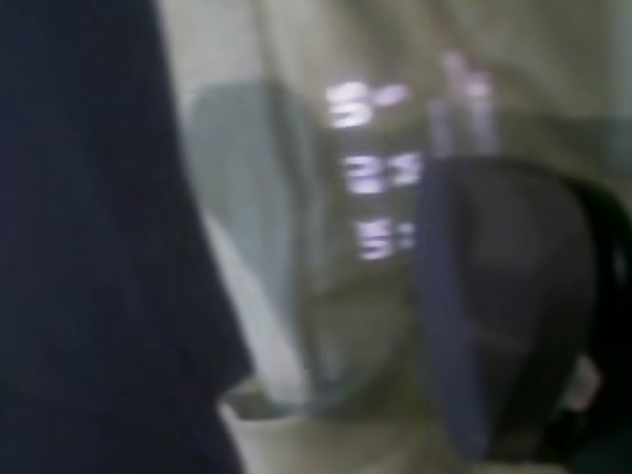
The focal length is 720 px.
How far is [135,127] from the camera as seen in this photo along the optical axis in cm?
19.9

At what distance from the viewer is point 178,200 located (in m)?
0.205

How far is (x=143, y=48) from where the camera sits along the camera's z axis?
0.187m

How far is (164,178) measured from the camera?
0.203 meters

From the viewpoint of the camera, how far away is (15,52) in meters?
0.207

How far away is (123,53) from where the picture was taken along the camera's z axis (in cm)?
19.0
